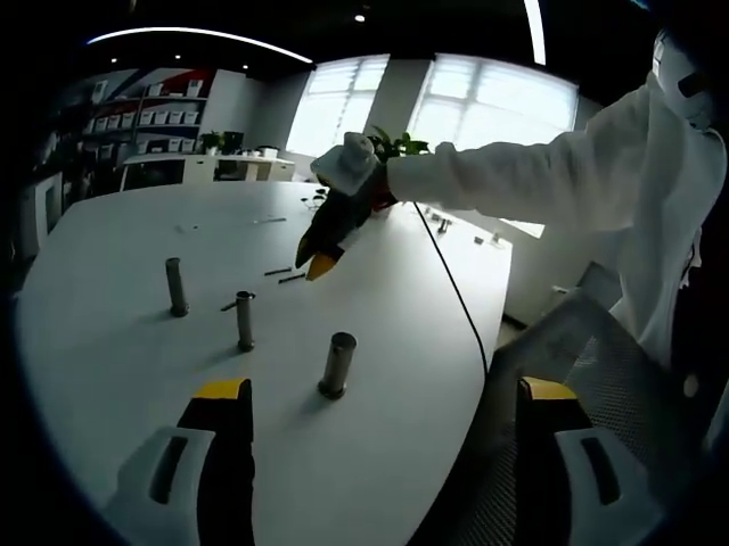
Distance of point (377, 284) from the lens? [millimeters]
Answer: 419 mm
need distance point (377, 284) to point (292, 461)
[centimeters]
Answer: 32.0 cm
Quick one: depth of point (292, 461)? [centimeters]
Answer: 13.0 cm
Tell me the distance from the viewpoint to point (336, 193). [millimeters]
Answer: 314 mm
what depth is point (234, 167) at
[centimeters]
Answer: 339.0 cm
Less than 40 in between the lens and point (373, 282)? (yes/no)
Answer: yes
